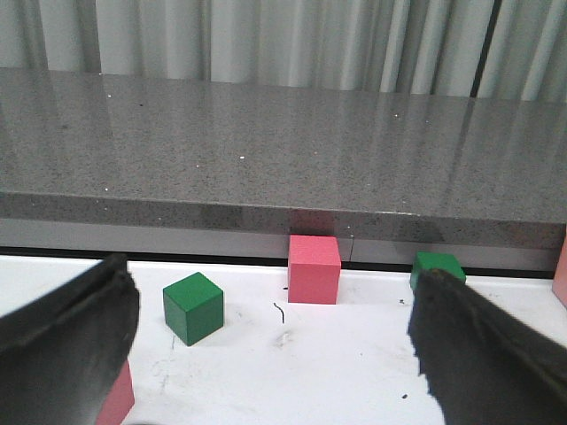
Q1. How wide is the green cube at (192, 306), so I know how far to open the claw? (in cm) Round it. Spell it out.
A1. Seven centimetres

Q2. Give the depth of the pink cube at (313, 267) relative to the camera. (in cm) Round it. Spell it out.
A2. Fifty-one centimetres

